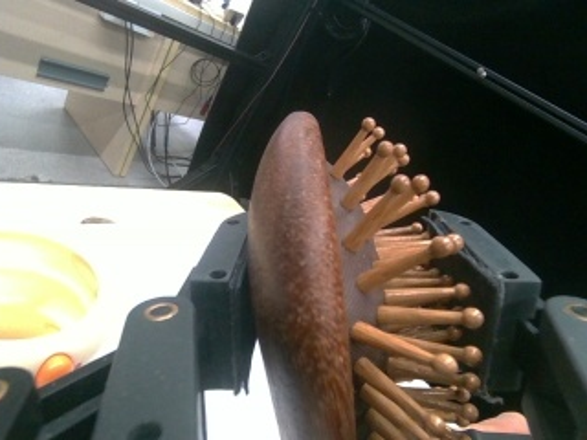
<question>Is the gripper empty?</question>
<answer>No, it isn't.</answer>
<question>Could you estimate how far the bowl at pixel [4, 283] is from the camera in meters? Roughly is fine. Reply in plain English.</question>
<answer>The camera is 0.22m from the bowl at pixel [4, 283].</answer>
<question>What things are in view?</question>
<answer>A wooden hairbrush between dark gripper fingers, a yellowish bowl-like object, a small orange object, a white table, a desk and some cables.</answer>
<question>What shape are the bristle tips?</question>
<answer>Round, like little balls.</answer>
<question>From this vantage point, how far off is the hairbrush at pixel [299, 275] in meters? Roughly is fine. Reply in plain English.</question>
<answer>I'd estimate 0.07m.</answer>
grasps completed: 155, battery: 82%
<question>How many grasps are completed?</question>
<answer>155 grasps</answer>
